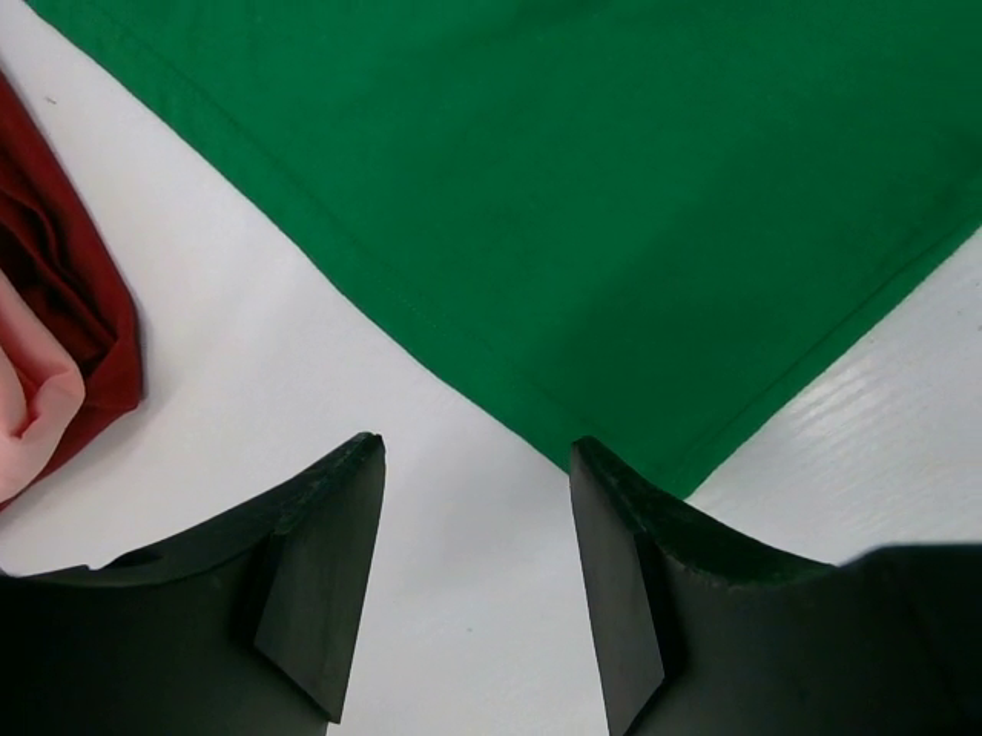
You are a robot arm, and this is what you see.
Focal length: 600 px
Tell me whether the jaws would still fall short of the pink cloth at [42, 387] once pushed 3.9 cm along their axis. Yes or no?
yes
Left/right offset of the pink cloth at [42, 387] with respect to the end effector in centimeters? Tell me briefly.
18.0 cm left or so.
Left of the end effector or right of it, where's the dark red cloth at [56, 261]? Answer in a sentence.
That's left.
How far in front of the tool tip does the dark red cloth at [56, 261] sit along the tool axis, ignoring sideways offset in centimeters? Tell me briefly.
Approximately 12.2 cm.
